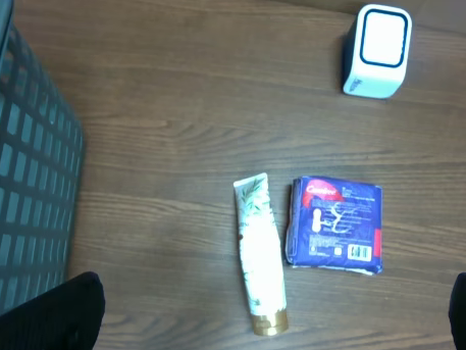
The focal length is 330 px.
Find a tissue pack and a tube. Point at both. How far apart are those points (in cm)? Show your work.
Tissue pack: pixel (334, 226), depth ≈ 45.2 cm
Tube: pixel (260, 246), depth ≈ 44.0 cm
Offset in the image plane ≈ 10.4 cm
Depth offset = 45.2 - 44.0 = 1.2 cm
Total distance = √(offset in the image plane² + depth offset²) = √(10.4² + 1.2²) = 10.5 cm
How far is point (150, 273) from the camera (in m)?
0.46
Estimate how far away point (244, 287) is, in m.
0.47
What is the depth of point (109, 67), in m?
0.52
